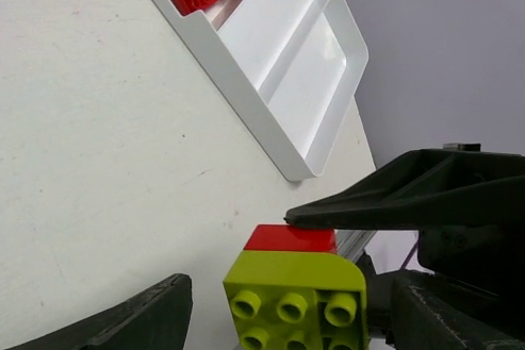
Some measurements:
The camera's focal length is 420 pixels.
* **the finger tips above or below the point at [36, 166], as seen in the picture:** below
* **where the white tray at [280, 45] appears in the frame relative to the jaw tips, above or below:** above
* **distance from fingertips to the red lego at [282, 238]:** 2 centimeters
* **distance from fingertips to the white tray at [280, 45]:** 42 centimeters
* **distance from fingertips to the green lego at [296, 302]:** 2 centimeters
